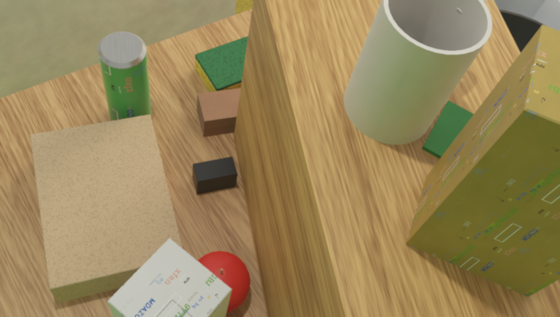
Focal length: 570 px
lens-to-block at (214, 175) distance: 69 cm
more distant of the box at (502, 179) / the mug at (410, 69): The mug
the box at (502, 179) ↔ the mug at (410, 69) distance: 10 cm
measured depth of the point at (345, 237): 40 cm
